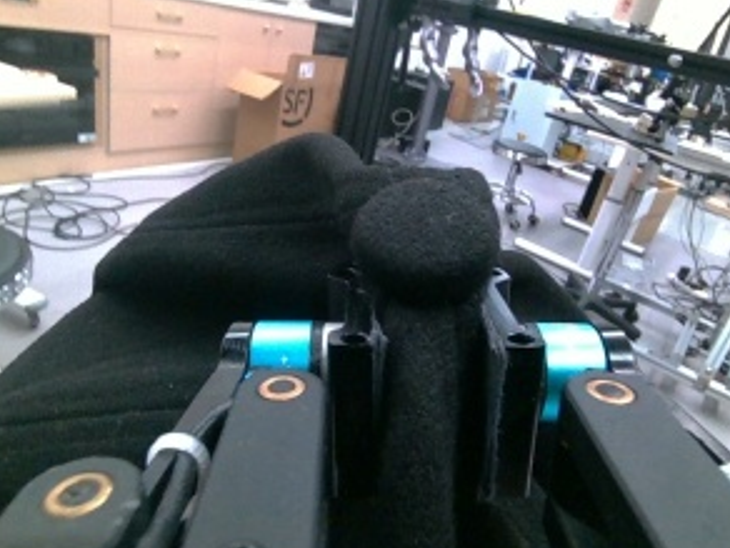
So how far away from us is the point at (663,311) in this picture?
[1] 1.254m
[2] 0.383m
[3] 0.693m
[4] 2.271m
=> 4
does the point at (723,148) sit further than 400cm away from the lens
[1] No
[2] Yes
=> 1
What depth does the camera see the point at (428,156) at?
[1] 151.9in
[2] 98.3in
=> 1
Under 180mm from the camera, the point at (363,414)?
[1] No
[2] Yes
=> 2
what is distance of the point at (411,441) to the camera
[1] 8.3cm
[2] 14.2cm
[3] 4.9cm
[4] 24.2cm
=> 1
